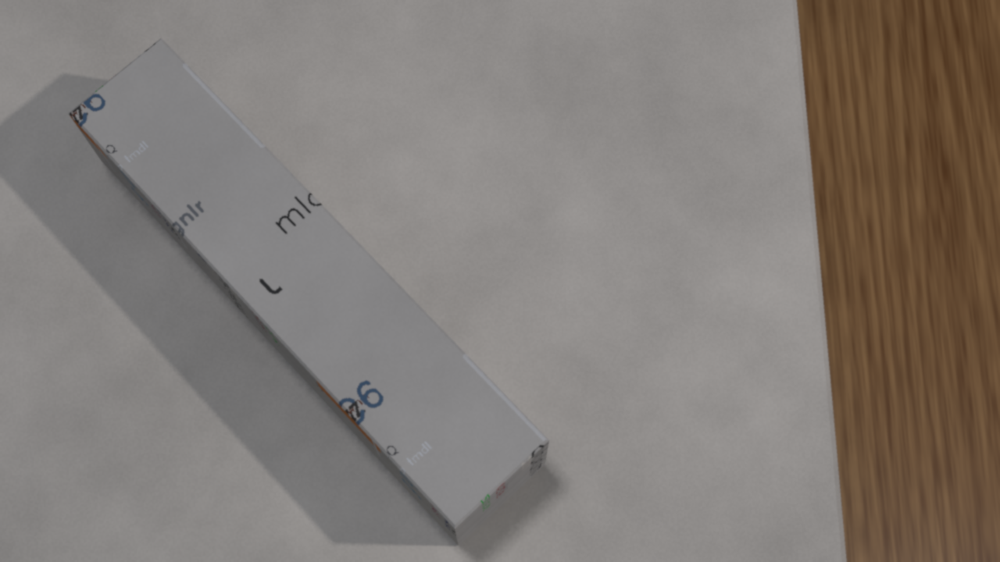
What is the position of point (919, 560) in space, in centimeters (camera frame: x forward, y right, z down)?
(138.4, 38.4, 25.6)

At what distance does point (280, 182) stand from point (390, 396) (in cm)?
7.9

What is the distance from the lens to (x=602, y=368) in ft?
1.690

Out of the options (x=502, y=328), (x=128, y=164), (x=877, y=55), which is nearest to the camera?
(x=128, y=164)

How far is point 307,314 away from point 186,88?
88 millimetres

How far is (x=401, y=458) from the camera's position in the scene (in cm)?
46.1

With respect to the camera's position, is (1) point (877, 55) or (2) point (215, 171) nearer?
(2) point (215, 171)

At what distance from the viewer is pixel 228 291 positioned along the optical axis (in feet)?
1.629

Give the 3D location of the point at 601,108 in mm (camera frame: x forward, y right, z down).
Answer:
(542, 36, -62)

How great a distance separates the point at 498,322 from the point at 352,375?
7.0 centimetres

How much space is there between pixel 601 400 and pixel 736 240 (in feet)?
0.244

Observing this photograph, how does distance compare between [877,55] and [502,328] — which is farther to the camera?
[877,55]

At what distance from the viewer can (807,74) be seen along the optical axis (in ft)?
4.994

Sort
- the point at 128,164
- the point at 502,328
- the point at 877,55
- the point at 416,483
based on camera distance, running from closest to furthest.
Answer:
the point at 416,483 < the point at 128,164 < the point at 502,328 < the point at 877,55

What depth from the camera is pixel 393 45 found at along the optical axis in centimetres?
54.9

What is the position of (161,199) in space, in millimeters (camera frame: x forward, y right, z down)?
(484, -108, -26)

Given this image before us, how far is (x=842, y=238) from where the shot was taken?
1.473 meters

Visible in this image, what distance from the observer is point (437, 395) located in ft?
1.530

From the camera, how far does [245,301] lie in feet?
1.558

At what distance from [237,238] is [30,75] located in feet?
0.407

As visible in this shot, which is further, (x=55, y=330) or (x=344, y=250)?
(x=55, y=330)

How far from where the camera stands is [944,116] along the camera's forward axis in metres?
1.509

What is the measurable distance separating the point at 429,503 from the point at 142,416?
111 mm
